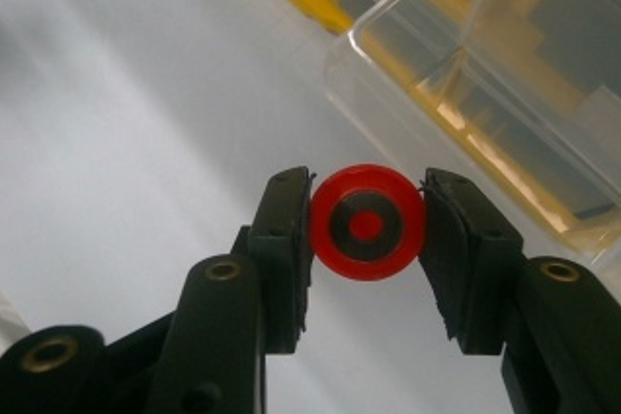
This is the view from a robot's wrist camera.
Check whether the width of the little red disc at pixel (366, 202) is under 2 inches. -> yes
